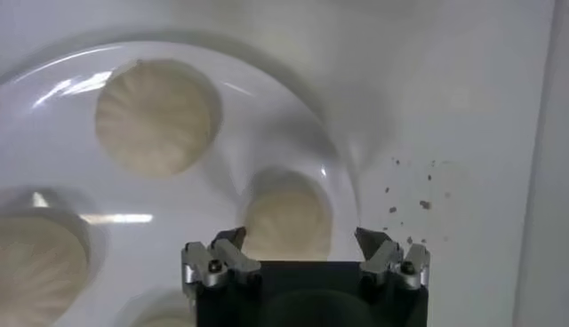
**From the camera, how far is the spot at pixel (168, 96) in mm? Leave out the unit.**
208

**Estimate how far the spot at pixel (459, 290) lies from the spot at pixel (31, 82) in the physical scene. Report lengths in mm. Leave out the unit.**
427

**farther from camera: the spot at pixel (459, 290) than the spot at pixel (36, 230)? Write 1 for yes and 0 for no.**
1

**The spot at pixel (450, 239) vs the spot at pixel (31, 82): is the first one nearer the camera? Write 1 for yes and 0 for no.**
0

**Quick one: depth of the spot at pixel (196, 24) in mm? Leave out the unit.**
248

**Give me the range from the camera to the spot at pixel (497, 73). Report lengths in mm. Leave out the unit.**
331

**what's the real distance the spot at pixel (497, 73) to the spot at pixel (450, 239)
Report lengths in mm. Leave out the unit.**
195

